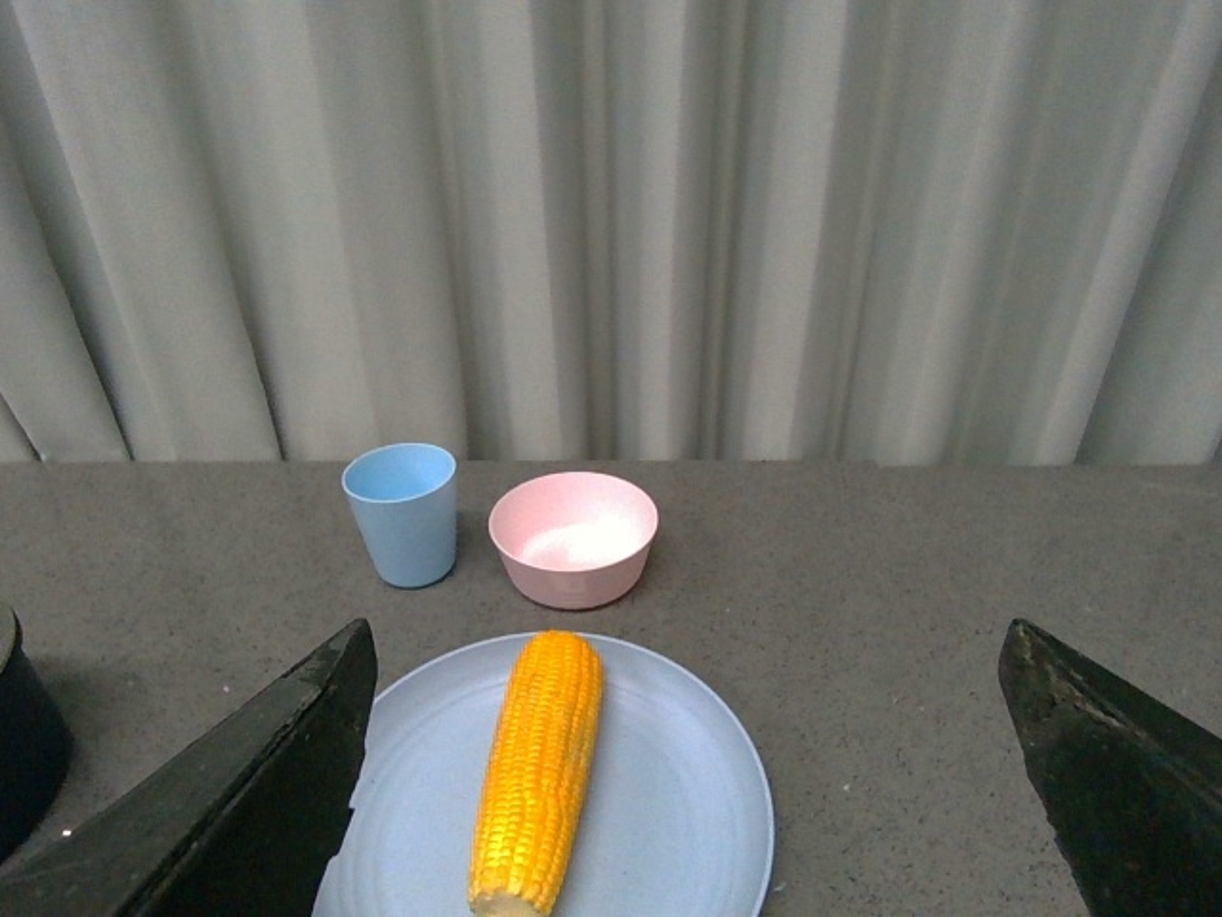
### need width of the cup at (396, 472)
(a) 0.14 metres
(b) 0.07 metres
b

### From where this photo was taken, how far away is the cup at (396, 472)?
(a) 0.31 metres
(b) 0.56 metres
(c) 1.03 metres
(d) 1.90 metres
b

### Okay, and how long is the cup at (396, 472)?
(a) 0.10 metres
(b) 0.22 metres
a

